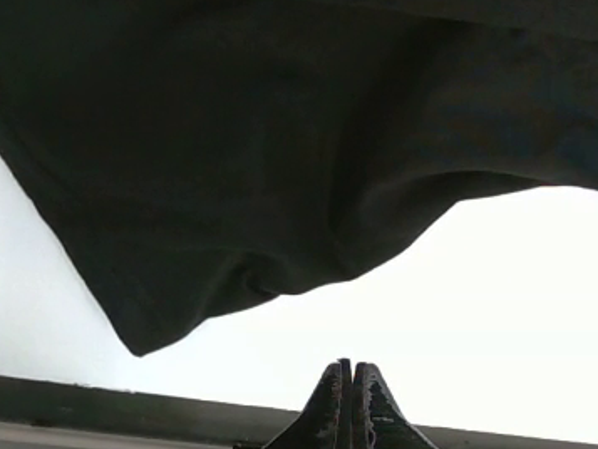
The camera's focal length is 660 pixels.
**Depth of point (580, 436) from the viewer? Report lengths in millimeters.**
Somewhere near 285 mm.

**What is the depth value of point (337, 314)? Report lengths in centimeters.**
Roughly 25.6 cm.

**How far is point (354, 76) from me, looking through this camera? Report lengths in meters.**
That's 0.218 m.

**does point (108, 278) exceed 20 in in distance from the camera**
Nope

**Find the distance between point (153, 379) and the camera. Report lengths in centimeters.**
It's roughly 26.7 cm from the lens.

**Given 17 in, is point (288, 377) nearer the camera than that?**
Yep

